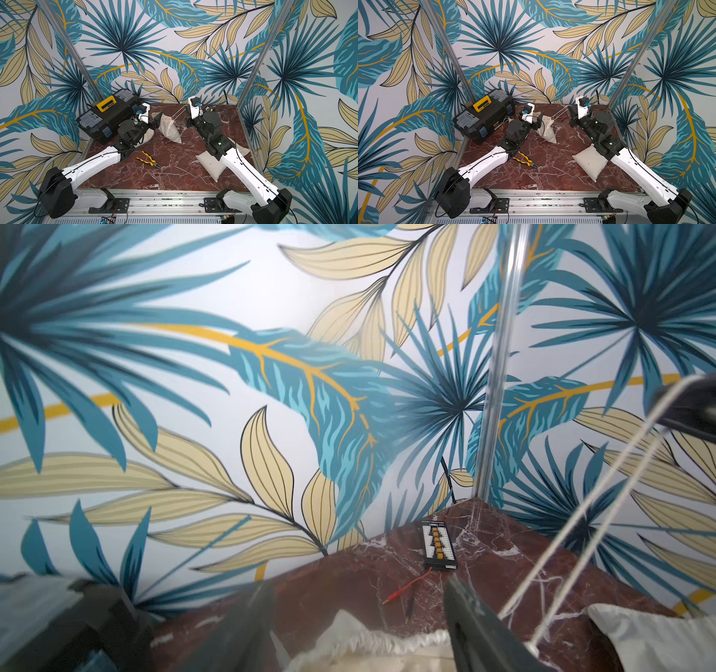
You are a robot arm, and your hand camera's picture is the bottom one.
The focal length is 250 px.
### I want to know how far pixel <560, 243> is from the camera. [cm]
Depth: 55.7cm.

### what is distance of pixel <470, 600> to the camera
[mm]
About 80mm from the camera.

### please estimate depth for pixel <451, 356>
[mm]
The camera is 643mm from pixel <451, 356>.

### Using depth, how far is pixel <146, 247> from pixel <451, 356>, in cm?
It comes to 60.6cm.

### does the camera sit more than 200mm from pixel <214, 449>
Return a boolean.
true

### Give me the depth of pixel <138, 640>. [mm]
Pixel <138, 640> sits about 319mm away.

